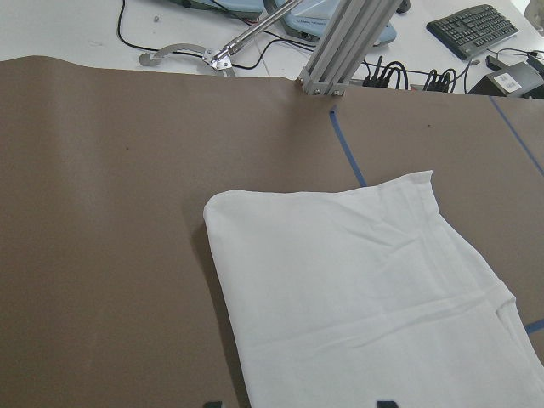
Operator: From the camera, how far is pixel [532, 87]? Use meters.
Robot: That's 0.964 m.
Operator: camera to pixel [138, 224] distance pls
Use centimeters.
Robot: I'd estimate 36.8 cm.
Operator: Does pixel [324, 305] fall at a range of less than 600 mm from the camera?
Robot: Yes
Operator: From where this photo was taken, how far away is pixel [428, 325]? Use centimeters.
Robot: Close to 42.1 cm.
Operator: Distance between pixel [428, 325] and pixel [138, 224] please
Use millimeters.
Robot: Just about 316 mm.
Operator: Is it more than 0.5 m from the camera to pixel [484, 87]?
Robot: Yes
